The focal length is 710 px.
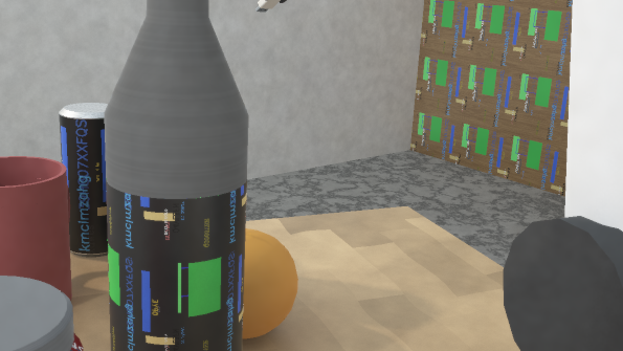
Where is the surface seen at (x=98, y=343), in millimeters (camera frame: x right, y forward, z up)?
(-151, 506, -119)

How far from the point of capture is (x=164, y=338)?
0.377 meters

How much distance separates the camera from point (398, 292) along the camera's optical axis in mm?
608

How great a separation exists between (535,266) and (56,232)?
1.154ft

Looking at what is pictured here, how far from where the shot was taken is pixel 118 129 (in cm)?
35.3

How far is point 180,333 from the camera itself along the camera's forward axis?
1.237 ft

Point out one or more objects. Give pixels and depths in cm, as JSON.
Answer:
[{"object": "plug", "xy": [272, 0], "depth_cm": 76.1}, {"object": "bottle", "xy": [176, 200], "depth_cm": 35.6}, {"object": "mug", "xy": [10, 219], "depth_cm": 50.0}]

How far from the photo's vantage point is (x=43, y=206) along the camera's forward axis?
51.2 centimetres

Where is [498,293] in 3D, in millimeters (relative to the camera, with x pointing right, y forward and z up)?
(164, 617, -104)

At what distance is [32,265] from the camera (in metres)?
0.517

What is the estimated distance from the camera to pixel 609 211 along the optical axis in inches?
12.55

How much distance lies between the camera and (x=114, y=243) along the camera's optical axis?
37.6cm
